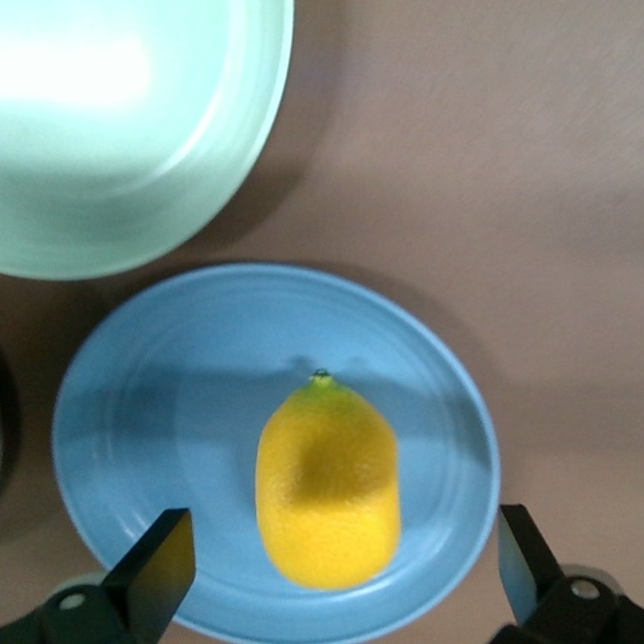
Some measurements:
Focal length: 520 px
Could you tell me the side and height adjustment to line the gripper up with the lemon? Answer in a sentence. The horizontal and vertical correction to target the lemon is 0.7 cm to the left and 0.8 cm down.
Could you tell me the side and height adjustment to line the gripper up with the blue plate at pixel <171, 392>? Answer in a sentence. The horizontal and vertical correction to target the blue plate at pixel <171, 392> is 8.1 cm to the left and 2.2 cm up.
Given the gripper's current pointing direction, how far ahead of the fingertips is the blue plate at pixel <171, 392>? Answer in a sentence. The approach-axis offset between the TCP and the blue plate at pixel <171, 392> is 6.8 cm.
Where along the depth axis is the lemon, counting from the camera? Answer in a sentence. The distance from the camera to the lemon is 17.8 cm.
